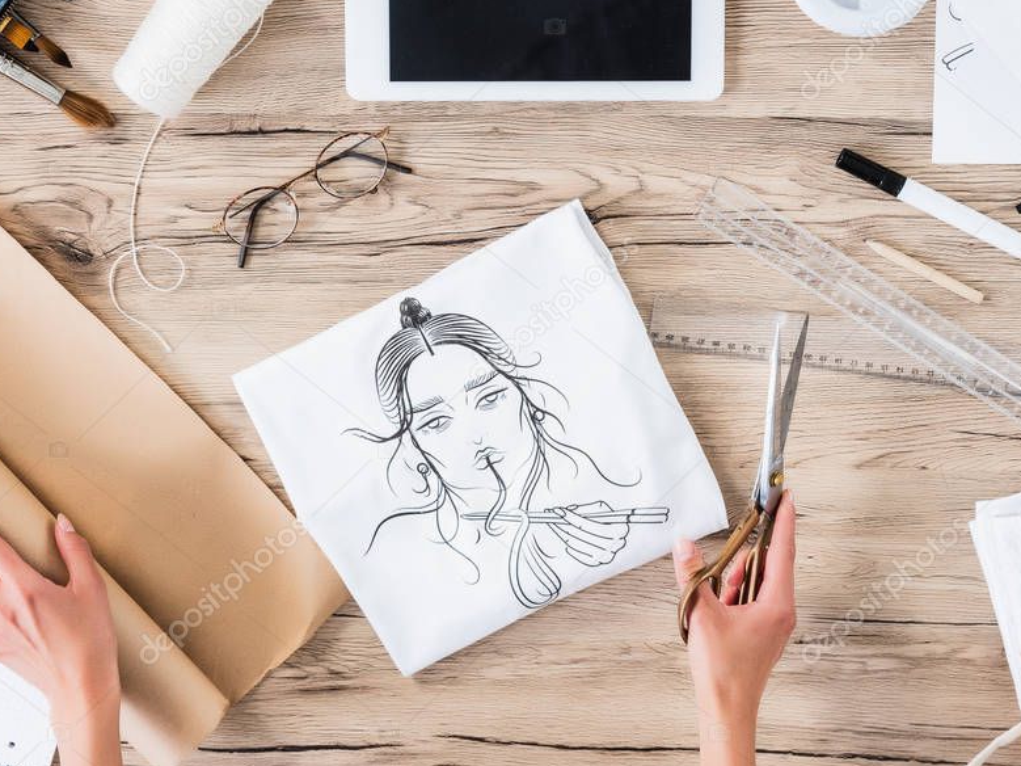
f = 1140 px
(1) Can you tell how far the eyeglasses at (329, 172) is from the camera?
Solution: 30 in from the camera.
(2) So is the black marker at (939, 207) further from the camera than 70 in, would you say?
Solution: no
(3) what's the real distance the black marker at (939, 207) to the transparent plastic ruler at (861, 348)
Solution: 4 in
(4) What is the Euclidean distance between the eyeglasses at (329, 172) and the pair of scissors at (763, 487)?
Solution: Around 13 in.
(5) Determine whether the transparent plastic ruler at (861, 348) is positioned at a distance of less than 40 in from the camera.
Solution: yes
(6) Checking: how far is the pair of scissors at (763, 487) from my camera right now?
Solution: Estimated at 27 in.
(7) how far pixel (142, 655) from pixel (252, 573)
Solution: About 3 in.
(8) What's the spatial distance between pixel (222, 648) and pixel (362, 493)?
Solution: Close to 6 in.
